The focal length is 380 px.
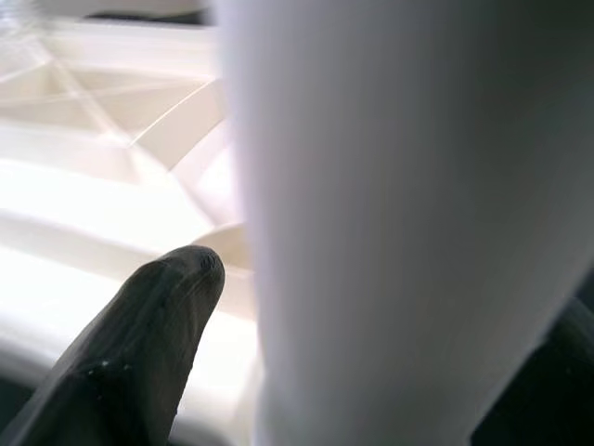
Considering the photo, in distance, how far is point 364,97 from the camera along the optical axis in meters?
0.07

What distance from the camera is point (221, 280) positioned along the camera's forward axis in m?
0.10

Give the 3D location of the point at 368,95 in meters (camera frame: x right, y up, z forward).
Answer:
(0.012, 0.021, 0.066)

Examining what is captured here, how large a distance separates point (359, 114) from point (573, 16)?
3.7cm

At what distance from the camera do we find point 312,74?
0.08 m

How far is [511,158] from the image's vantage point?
2.57 inches

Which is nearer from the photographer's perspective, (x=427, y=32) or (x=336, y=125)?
(x=427, y=32)

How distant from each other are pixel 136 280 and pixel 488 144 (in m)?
0.07

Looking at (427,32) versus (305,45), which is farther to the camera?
(305,45)

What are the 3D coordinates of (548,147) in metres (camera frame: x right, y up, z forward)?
(0.043, 0.012, 0.063)

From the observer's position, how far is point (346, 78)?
2.67 inches

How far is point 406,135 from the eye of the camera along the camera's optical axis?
0.213 ft

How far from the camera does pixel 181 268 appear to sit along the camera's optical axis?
0.252 ft

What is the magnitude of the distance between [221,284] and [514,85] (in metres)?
0.07

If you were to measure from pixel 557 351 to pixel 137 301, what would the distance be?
74mm

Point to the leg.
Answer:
(390,187)

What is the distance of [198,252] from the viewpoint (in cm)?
8.9
